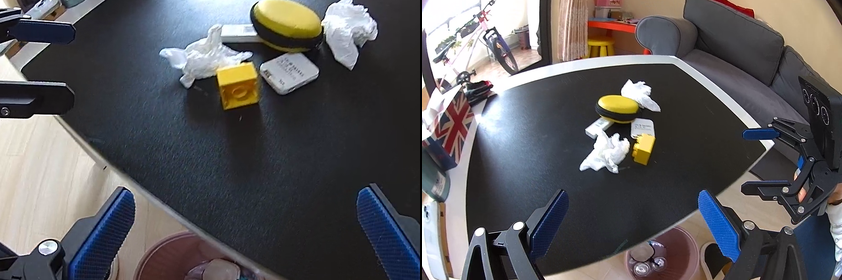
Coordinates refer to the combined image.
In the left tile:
Q1. i need the depth for the yellow oval case @ (x=288, y=22)
Roughly is fine. Say it as you would aloud.
A1. two hundred fifty-two millimetres

Q2. gripper aperture needed for the yellow brick @ (x=238, y=86)? Roughly is fine. Say it as you would aloud.
A2. thirty-four millimetres

Q3. Estimate the distance that separates the white card box @ (x=290, y=75) and the yellow brick @ (x=238, y=86). Roughly is fine. Say it as you would aloud.
A3. fifty-three millimetres

Q4. i need the depth for the yellow brick @ (x=238, y=86)
Roughly is fine. Say it as you would aloud.
A4. two hundred twenty-eight millimetres

Q5. At what distance from the camera does the white card box @ (x=290, y=75) appear? Roughly is fine. Say it as you would aloud.
A5. two hundred fifty-two millimetres

